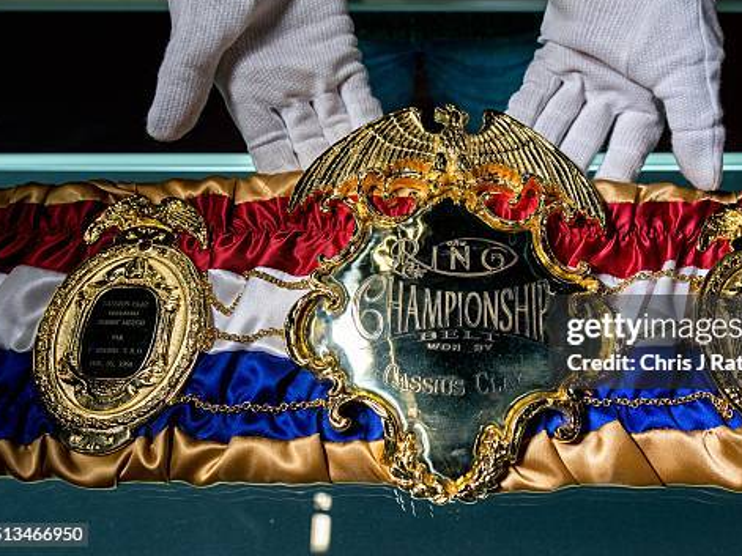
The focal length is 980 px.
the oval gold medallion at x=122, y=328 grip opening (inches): 3.2
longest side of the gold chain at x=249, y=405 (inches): 3.2
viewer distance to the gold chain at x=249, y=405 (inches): 20.3
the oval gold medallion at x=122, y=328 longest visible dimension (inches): 5.6
